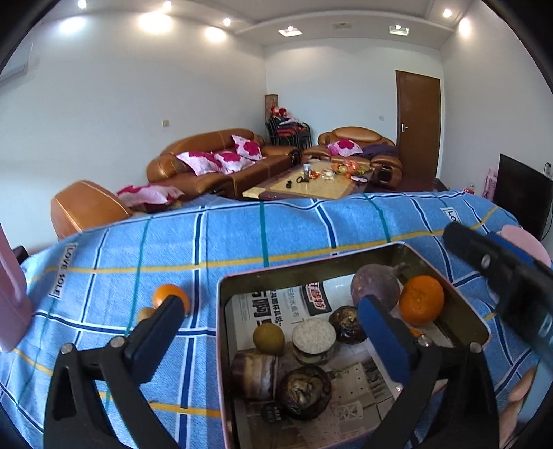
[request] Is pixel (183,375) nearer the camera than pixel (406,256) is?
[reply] Yes
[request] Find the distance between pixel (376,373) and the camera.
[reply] 12.5 cm
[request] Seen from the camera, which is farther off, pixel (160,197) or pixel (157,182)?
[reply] Pixel (157,182)
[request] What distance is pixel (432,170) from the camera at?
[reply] 295.2 cm
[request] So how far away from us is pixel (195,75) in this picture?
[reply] 216.4 cm
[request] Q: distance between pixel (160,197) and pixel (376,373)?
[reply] 134.1 cm
